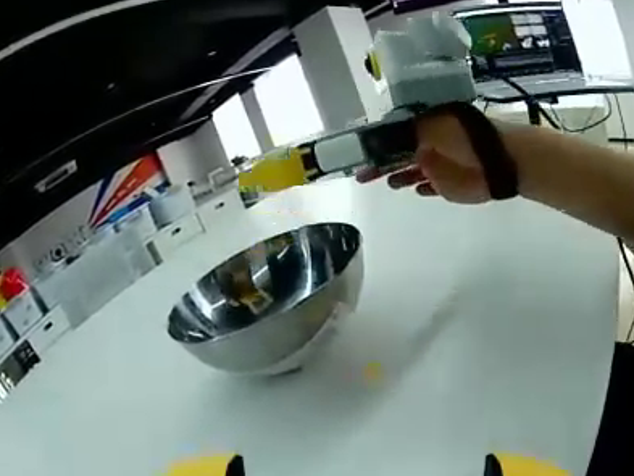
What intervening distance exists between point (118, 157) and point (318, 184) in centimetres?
656.1

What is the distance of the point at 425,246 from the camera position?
44.7 cm

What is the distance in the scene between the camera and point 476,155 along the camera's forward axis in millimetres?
227

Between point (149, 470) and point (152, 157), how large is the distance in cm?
753.5

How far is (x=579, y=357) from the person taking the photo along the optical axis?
180 mm

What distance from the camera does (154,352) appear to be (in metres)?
0.470

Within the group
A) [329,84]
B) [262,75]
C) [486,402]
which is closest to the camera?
[486,402]

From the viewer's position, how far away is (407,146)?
0.223m

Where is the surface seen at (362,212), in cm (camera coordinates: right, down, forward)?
(9.3, -5.4, 70.6)

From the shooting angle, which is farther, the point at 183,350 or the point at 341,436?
the point at 183,350

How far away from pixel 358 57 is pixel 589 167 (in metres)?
4.554

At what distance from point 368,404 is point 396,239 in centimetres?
30.8

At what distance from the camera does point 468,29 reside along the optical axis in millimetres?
720

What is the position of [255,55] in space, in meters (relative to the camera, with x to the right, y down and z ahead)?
(-1.104, -3.072, 5.081)

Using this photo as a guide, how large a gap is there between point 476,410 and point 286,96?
19.596 ft

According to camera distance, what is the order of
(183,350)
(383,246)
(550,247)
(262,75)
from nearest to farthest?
(550,247) → (183,350) → (383,246) → (262,75)

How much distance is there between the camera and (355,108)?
14.025 ft

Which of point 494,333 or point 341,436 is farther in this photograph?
point 494,333

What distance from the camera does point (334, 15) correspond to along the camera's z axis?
3.819 metres

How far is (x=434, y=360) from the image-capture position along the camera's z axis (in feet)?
0.806

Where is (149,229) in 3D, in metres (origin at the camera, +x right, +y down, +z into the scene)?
(-1.232, -0.101, 2.291)

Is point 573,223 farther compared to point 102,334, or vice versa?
point 102,334

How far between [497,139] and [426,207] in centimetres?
37.7
